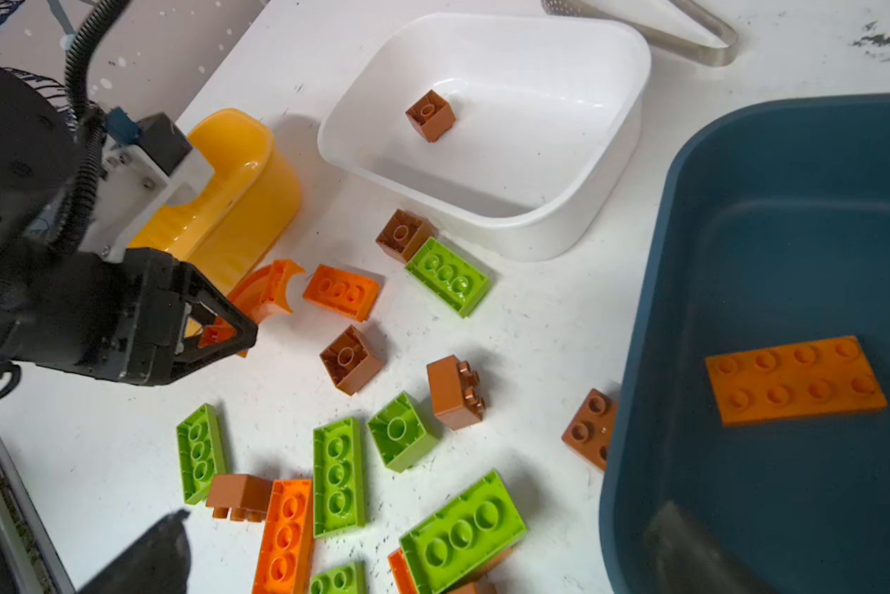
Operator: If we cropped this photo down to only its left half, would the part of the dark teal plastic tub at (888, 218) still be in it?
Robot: no
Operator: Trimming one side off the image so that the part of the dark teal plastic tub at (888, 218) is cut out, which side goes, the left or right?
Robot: right
